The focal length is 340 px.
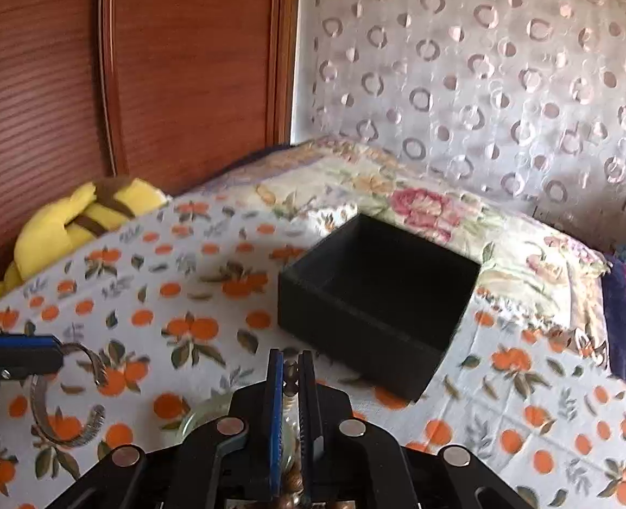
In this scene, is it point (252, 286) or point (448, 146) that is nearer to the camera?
point (252, 286)

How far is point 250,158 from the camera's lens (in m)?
1.22

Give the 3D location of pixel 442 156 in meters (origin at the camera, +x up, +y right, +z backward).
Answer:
(0.613, 0.805, -1.904)

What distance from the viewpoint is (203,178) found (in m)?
1.12

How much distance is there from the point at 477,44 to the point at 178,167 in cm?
171.0

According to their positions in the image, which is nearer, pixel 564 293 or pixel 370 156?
pixel 564 293

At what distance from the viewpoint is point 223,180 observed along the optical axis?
95.2 cm

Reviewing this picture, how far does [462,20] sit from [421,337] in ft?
6.50

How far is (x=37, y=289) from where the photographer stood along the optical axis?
0.878 feet

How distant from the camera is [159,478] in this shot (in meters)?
0.06

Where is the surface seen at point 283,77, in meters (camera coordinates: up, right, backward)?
(0.746, -0.111, -1.265)

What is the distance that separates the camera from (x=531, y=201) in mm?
1705

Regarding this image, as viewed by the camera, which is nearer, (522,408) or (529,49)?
(522,408)

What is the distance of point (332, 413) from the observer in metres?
0.09

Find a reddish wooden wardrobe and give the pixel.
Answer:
(21, 48)

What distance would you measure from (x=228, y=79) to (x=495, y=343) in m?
1.13

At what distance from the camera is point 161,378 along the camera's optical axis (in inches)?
8.40

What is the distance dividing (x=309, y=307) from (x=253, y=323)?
6.3 centimetres
